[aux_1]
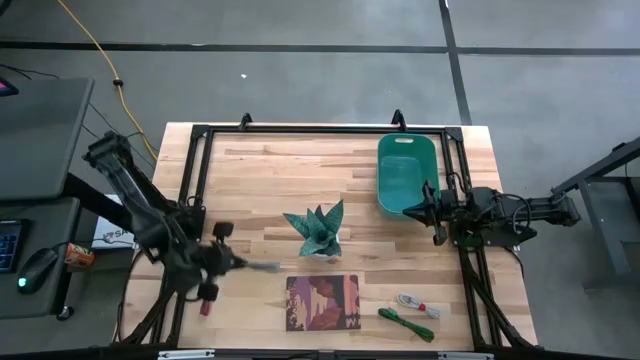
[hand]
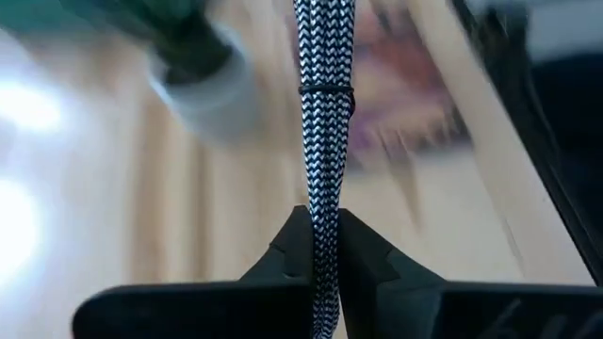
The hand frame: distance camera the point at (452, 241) 10.9 in
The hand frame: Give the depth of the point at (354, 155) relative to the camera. 12.7 in
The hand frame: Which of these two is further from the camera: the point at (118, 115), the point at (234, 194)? the point at (118, 115)
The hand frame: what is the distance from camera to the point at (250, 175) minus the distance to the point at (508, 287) 11.6 in
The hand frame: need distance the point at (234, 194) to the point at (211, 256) 2.6 in
